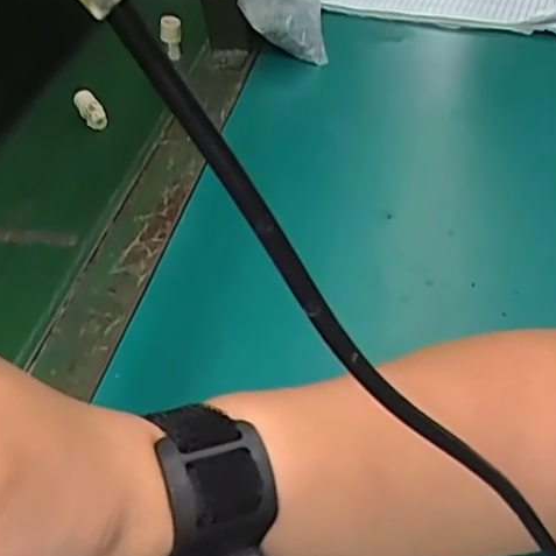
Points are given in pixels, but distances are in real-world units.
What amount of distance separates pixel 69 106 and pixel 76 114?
0.036 ft

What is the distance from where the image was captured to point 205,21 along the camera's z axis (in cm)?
63.3

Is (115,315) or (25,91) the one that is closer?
(115,315)

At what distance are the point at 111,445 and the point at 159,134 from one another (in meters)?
0.44

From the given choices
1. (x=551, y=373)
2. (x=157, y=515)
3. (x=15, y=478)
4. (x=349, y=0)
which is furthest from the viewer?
(x=349, y=0)

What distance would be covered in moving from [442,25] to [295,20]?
15.4cm

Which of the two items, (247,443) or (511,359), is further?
(511,359)

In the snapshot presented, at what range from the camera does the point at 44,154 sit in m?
0.62

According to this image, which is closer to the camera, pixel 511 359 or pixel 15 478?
pixel 15 478

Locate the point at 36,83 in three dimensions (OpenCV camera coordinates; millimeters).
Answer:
(-219, -177, 613)

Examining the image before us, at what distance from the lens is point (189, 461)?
0.653 ft

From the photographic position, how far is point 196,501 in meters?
0.19

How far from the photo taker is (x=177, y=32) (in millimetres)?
656

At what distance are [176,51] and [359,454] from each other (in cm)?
54.6

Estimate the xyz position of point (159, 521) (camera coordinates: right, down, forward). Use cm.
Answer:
(-3.3, 6.8, 19.1)

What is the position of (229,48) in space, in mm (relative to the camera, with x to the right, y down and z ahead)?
(-48, -226, 654)

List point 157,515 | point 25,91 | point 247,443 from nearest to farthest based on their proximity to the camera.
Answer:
point 157,515 → point 247,443 → point 25,91

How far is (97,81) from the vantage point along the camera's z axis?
613 mm

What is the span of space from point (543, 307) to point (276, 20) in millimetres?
1019

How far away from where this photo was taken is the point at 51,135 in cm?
62.1

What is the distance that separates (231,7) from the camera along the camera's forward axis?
61.9 cm

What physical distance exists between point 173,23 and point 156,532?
22.27 inches

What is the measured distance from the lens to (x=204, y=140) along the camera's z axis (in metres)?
0.15
